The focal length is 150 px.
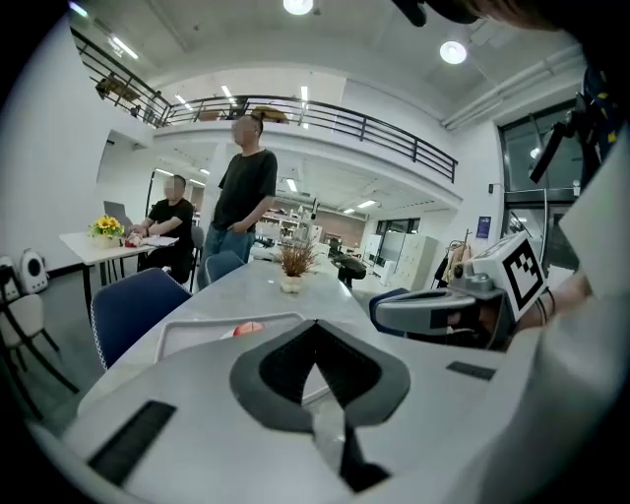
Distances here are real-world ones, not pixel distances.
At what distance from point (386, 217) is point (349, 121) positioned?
3.460m

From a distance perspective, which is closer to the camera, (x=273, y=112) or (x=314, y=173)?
(x=273, y=112)

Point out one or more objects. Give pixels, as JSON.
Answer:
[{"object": "apple", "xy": [248, 328]}]

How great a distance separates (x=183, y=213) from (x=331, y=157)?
2376 millimetres

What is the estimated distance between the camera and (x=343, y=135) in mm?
2279

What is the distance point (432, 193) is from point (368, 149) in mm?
1655

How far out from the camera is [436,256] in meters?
3.130

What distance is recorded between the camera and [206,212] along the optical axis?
2513 millimetres

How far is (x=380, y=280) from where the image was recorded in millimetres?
4747

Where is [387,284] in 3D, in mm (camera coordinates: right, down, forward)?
(2350, 1137, 4401)

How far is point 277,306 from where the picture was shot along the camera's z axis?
53.3 centimetres

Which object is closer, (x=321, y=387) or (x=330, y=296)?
(x=321, y=387)

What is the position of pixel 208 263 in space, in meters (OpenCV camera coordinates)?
(-0.479, 0.064, 0.595)

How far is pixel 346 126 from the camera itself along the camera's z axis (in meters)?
2.470

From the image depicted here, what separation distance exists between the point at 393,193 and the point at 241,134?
3955mm

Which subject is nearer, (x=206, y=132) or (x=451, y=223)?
(x=206, y=132)

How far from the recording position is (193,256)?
4.155 ft

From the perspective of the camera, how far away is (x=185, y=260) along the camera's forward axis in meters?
1.148
